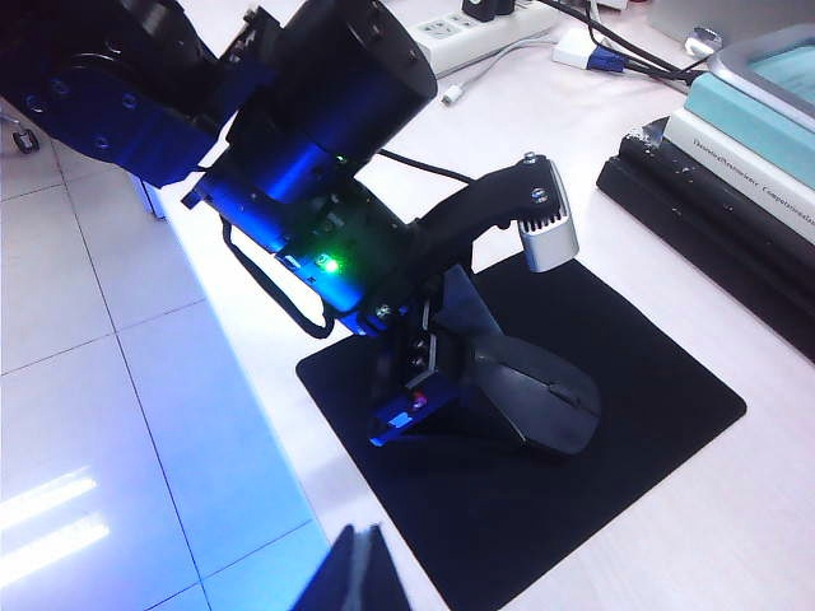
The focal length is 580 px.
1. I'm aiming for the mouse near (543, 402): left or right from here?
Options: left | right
right
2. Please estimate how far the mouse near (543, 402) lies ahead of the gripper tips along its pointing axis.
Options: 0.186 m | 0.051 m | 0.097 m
0.186 m
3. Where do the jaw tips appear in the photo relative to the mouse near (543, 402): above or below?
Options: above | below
below
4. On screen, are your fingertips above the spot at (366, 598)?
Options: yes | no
yes
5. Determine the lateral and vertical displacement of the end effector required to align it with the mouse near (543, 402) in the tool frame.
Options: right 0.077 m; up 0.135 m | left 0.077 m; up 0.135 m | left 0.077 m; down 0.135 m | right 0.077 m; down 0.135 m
right 0.077 m; down 0.135 m
